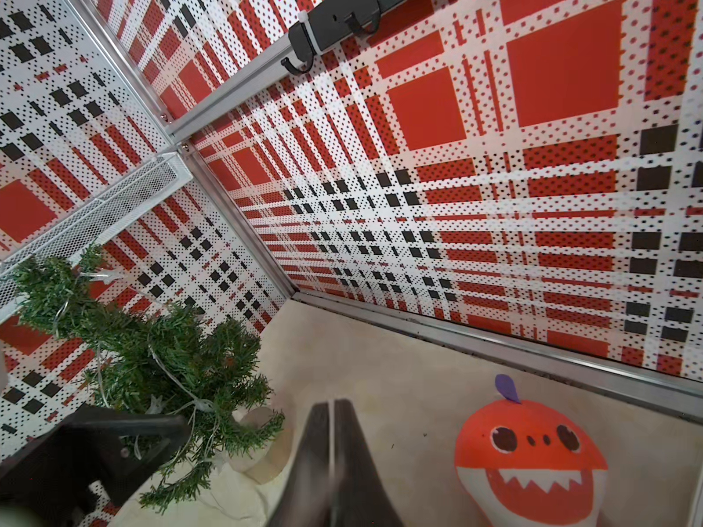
Distance of the spot at (257, 456) from the lens?
A: 44.6 centimetres
B: 97.4 centimetres
Answer:
A
i need the depth for the spot at (196, 275)
A: 66.5 centimetres
B: 22.6 centimetres
C: 38.8 centimetres
Answer:
A
What depth would a depth sensor at the camera report for the spot at (47, 201)?
A: 46.7 centimetres
B: 21.3 centimetres
Answer:
A
What's the z-distance of the spot at (432, 398) from the camera?
A: 45.6 centimetres
B: 94.5 centimetres
Answer:
A
